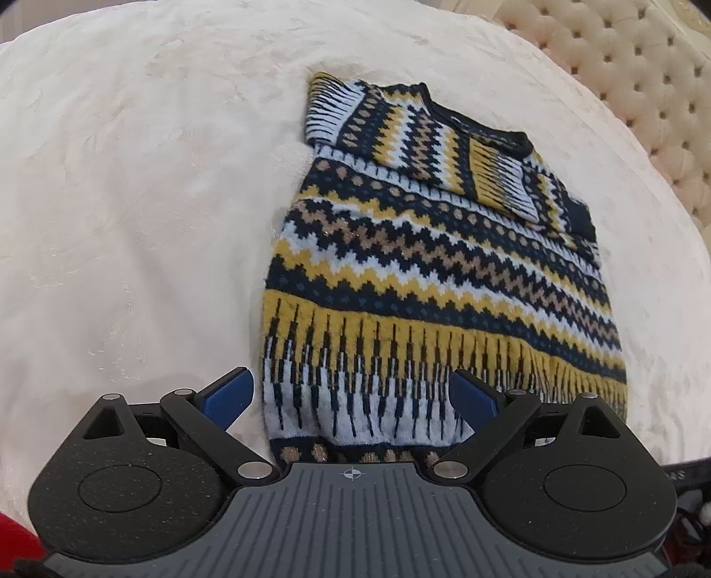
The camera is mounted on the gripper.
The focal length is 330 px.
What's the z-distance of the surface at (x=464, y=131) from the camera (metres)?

roughly 0.363 m

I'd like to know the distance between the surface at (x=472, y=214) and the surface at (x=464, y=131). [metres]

roughly 0.154 m

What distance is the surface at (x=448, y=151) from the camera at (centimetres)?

roughly 32.8 cm

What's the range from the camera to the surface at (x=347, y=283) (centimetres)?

roughly 21.7 cm

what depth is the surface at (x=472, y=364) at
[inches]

roughly 8.8 in

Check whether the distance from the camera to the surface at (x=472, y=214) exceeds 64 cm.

no

